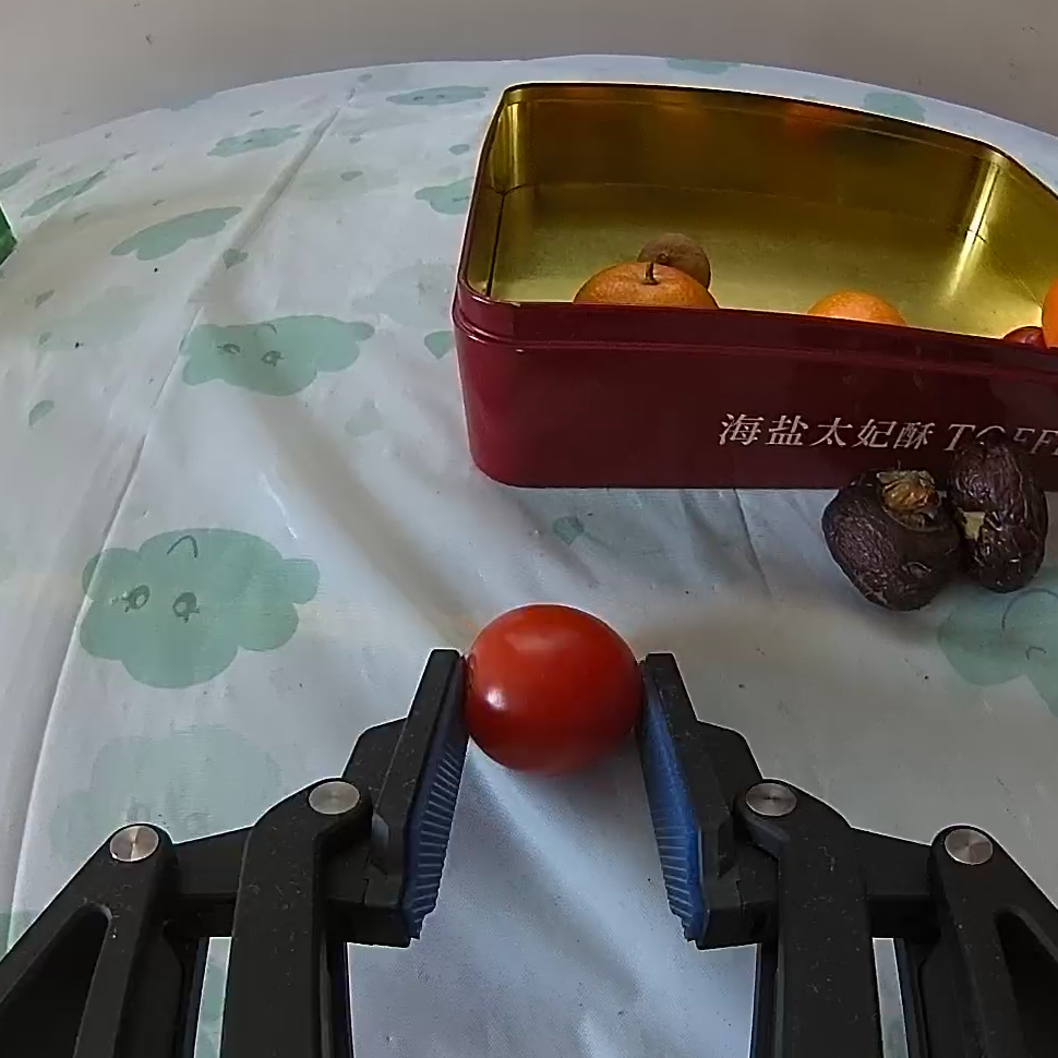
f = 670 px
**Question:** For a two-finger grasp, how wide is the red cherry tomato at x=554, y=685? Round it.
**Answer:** 3 cm.

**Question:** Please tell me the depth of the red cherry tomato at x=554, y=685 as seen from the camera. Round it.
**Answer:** 10 cm.

